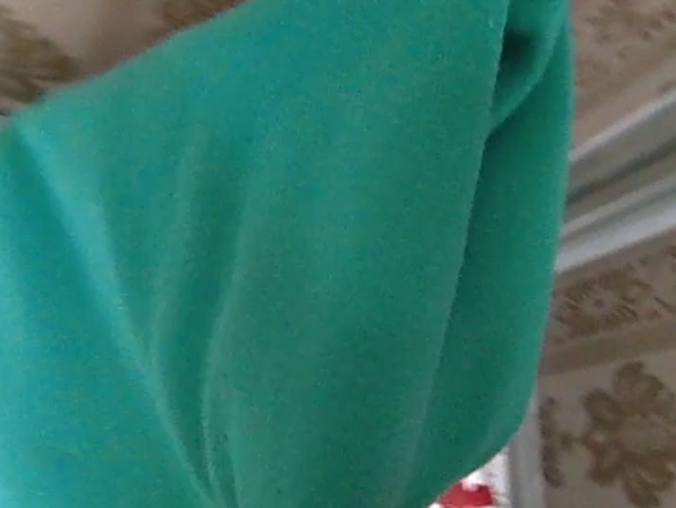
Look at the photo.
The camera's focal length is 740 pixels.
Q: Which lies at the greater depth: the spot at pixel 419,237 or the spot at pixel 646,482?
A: the spot at pixel 646,482
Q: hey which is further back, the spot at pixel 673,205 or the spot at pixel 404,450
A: the spot at pixel 673,205
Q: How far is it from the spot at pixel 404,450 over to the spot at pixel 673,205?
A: ~12 in
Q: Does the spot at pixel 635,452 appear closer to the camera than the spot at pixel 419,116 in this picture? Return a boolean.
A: false
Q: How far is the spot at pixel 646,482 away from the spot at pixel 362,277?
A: ~12 in
